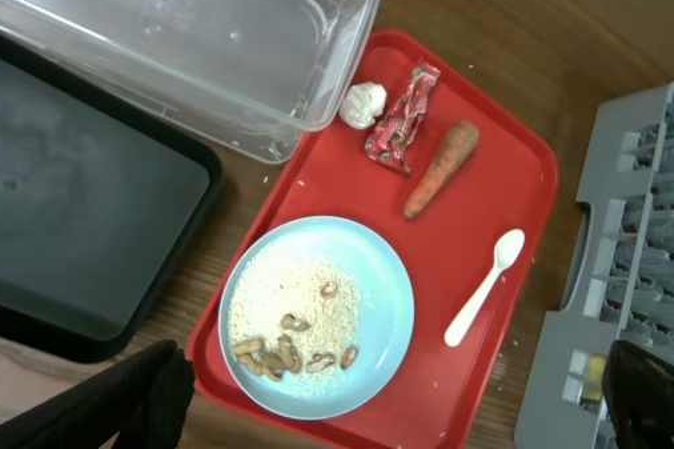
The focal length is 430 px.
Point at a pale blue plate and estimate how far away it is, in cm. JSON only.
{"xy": [324, 236], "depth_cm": 41.6}
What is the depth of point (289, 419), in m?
0.390
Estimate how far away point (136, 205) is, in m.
0.362
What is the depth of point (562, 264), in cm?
55.5
